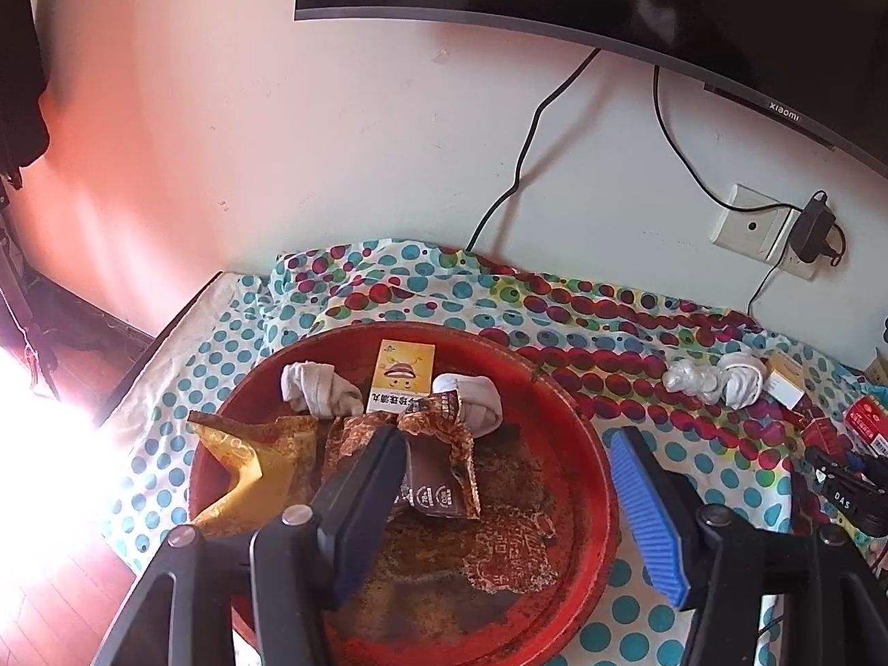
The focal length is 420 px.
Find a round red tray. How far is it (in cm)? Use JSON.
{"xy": [530, 629], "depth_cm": 23.8}
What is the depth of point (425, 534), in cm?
28.3
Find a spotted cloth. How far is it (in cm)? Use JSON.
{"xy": [606, 341], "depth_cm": 48.2}
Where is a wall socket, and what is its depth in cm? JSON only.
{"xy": [758, 236], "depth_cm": 45.6}
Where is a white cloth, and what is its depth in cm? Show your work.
Pixel: (480, 400)
Edges: (450, 373), (497, 426)
Size in the image = sqrt((497 - 450)^2 + (426 - 373)^2) = 71 px
Physical size: about 5.9 cm
Distance = focal length * physical size / size in the image = 420 * 5.9 / 71 = 34.9 cm
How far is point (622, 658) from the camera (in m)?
0.225
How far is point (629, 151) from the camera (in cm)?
43.8
